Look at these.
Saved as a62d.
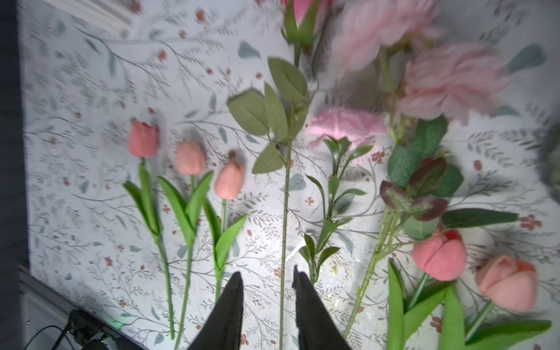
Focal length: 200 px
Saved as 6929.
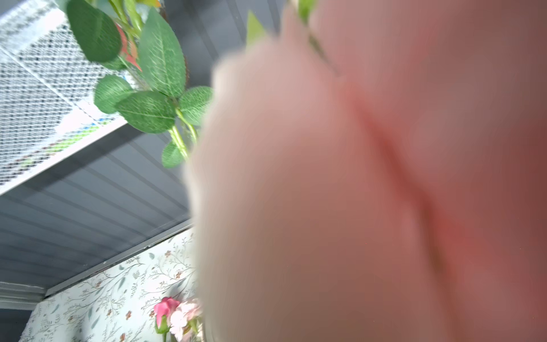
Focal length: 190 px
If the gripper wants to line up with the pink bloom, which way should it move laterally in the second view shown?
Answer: left
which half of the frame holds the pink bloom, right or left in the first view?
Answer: right
